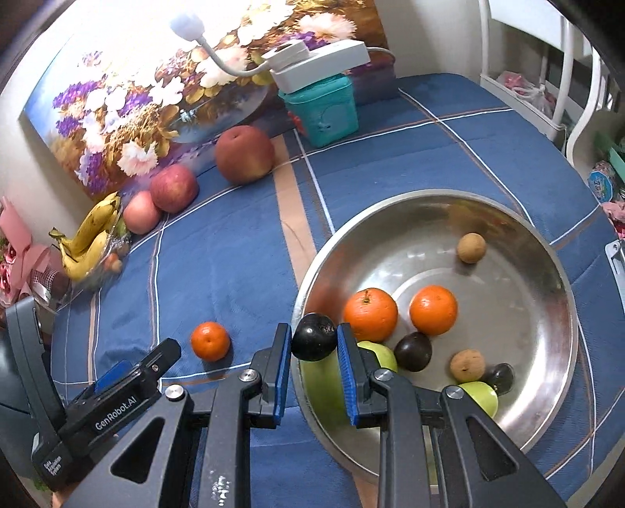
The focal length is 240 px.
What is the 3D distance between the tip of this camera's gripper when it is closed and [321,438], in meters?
0.076

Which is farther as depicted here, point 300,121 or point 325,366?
point 300,121

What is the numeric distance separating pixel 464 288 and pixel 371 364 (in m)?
0.134

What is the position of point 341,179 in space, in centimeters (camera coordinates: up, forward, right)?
(9.8, 24.9, 3.4)

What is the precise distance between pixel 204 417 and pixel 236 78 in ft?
1.233

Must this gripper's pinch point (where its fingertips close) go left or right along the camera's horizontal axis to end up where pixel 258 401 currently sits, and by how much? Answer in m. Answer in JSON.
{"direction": "left", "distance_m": 0.020}

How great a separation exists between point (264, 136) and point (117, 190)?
308 millimetres

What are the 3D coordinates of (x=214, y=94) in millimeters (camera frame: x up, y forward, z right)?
(252, 259, -140)

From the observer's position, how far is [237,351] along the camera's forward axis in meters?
0.207

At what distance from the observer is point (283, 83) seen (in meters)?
0.209

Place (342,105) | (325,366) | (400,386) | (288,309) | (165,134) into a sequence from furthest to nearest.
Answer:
(165,134), (342,105), (288,309), (325,366), (400,386)

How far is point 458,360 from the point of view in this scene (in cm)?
13.8

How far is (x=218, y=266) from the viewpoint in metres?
0.251

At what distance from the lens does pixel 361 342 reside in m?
0.157

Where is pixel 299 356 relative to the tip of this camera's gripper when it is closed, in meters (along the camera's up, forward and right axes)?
(-0.010, -0.007, -0.007)

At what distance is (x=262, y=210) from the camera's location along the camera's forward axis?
0.863 ft

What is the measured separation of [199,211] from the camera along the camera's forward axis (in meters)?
0.306

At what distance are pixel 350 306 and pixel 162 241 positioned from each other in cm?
29.4

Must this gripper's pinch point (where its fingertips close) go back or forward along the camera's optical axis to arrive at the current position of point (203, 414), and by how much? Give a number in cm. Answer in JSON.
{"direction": "back", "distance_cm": 6.6}

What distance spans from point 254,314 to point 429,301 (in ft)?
0.496

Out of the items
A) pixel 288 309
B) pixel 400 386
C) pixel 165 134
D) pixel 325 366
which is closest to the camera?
pixel 400 386

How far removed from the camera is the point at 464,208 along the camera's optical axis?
0.568 ft

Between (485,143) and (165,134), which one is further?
(165,134)

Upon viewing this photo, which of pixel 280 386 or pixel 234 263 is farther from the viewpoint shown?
pixel 234 263

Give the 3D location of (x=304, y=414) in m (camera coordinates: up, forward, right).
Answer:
(-0.099, 0.141, -0.005)

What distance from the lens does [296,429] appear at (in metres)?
0.164

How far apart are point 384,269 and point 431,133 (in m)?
0.208
